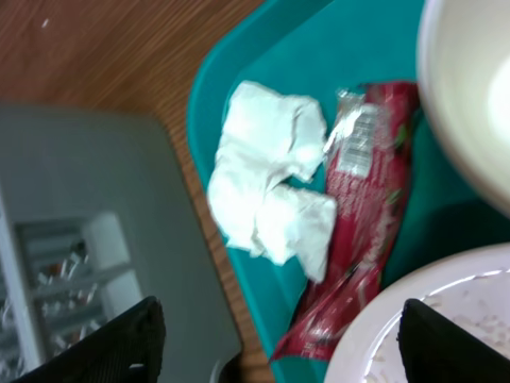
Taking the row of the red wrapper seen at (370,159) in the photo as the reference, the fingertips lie below it.
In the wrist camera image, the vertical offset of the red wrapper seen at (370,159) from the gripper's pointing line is 0.020 meters up.
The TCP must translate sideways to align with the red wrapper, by 0.039 meters right.
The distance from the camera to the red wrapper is 0.152 meters.
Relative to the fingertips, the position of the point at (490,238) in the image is higher.
